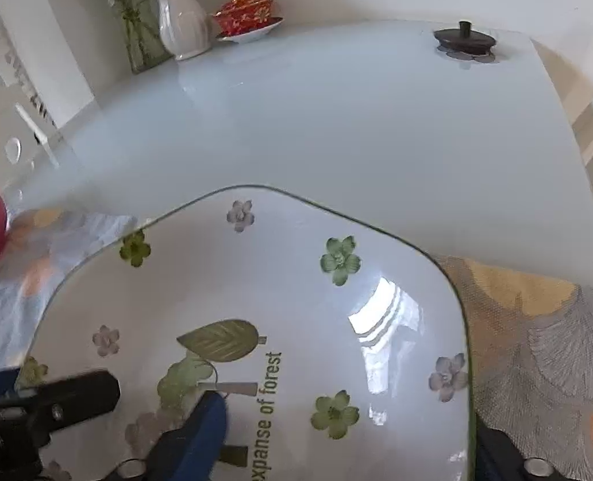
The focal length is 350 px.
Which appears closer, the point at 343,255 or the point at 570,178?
the point at 343,255

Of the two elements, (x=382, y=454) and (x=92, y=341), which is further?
(x=92, y=341)

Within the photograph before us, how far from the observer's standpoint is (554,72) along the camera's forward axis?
15.27 inches

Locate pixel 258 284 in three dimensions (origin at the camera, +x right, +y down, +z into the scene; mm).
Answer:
(-15, 17, 140)

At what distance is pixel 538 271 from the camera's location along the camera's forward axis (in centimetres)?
13.5

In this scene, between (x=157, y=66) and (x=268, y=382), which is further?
(x=157, y=66)

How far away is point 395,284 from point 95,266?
129 millimetres

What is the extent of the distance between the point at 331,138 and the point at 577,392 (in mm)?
211

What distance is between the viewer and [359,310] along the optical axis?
114 millimetres

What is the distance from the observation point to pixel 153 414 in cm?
12.0

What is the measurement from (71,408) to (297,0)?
62.2 centimetres

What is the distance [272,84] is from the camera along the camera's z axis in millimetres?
345

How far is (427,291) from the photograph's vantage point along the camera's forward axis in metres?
0.10

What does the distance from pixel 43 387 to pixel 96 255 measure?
65 millimetres

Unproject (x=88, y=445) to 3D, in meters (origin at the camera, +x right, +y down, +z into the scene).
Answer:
(-0.090, 0.080, 0.112)

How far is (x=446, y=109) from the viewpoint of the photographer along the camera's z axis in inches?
9.69

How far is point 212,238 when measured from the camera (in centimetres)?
14.5
